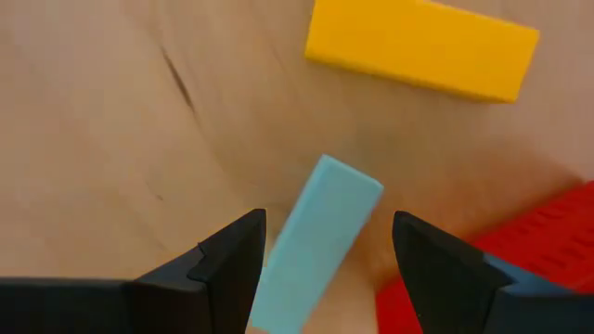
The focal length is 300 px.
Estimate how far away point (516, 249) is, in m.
0.142
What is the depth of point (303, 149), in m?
0.154
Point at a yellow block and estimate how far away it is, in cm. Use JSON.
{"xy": [422, 46], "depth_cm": 12.5}
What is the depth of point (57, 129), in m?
0.146
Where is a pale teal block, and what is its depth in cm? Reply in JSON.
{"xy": [320, 236], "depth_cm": 14.7}
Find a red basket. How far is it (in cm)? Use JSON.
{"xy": [548, 250], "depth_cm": 13.1}
